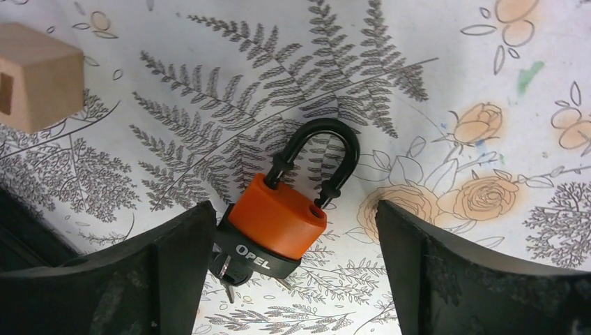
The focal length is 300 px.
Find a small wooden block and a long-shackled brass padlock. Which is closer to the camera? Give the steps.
Small wooden block: pixel (42, 63), depth ≈ 11.3 cm
Long-shackled brass padlock: pixel (272, 226), depth ≈ 13.9 cm
Compare the depths: 11.3 < 13.9
Closer to the camera: small wooden block
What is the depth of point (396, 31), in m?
0.110
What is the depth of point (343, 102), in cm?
12.7
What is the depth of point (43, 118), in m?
0.124
